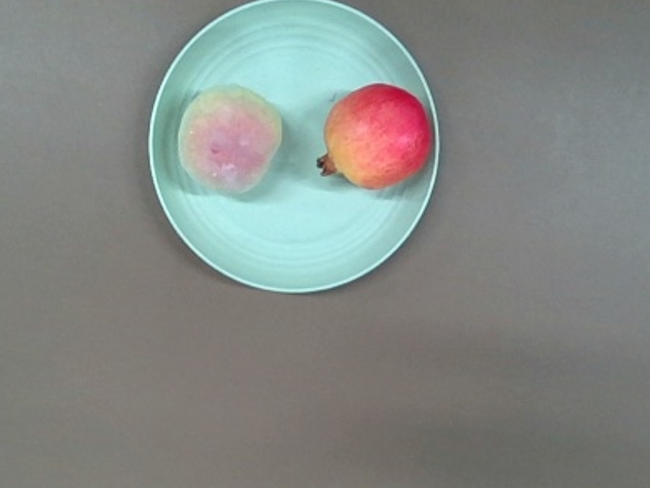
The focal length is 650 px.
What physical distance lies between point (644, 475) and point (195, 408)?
41.6cm

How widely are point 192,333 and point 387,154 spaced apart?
0.730ft

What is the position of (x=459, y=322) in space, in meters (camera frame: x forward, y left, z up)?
(0.561, -0.115, -0.068)

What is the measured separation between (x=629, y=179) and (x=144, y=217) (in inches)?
16.00

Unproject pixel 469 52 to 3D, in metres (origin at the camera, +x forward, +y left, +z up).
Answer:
(0.537, -0.115, 0.152)

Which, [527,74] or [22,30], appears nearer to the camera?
[22,30]

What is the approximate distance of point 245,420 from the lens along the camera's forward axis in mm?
555

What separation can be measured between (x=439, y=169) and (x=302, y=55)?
143 mm

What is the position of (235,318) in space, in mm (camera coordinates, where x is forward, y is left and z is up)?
(544, 76, -64)

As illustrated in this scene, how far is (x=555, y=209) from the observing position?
55.8 cm

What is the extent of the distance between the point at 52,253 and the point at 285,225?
19.6 centimetres

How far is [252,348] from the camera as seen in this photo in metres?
0.55

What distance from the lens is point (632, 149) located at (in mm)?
558

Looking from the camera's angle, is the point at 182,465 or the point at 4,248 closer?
the point at 4,248

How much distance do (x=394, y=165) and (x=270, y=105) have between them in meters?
0.12

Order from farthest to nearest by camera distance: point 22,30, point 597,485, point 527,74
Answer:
point 597,485
point 527,74
point 22,30

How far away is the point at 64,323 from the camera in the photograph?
53.2 centimetres

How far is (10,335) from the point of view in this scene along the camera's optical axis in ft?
1.74

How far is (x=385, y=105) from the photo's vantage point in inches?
18.33

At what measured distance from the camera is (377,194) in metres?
0.54

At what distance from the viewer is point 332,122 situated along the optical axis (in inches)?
19.01

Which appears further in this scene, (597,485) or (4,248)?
(597,485)

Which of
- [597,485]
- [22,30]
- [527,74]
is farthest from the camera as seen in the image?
[597,485]
